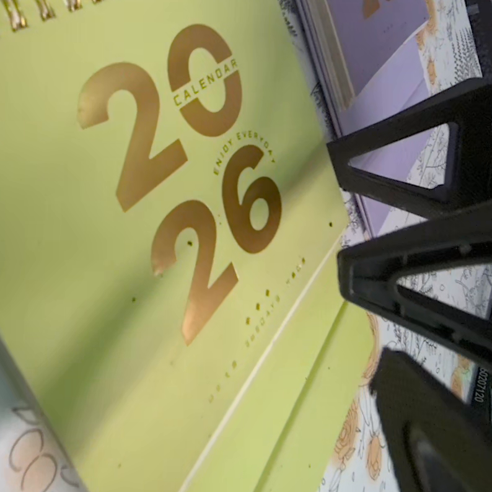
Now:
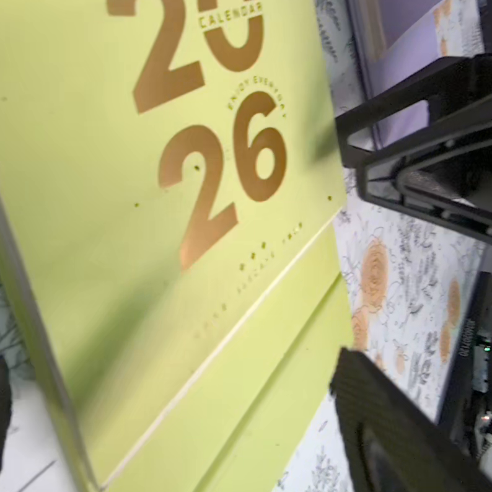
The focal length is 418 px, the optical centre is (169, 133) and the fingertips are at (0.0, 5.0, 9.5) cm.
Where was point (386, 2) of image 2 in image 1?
[351, 44]
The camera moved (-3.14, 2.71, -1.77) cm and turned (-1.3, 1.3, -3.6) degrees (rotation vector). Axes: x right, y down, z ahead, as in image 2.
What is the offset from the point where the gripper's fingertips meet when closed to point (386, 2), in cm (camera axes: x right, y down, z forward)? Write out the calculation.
Same point in image 1: (351, 44)
Lens distortion: small, but non-square pixels can throw off triangulation
Depth ≈ 25.2 cm
Right of the camera ≈ 13.1 cm
Down from the camera ≈ -7.4 cm
From the fingertips = (right, down, depth) - fingertips = (13.1, -7.4, 25.2) - (0.0, 5.0, 9.5) = (13.1, -12.4, 15.7) cm
Would closing now pinch that exact spot? no
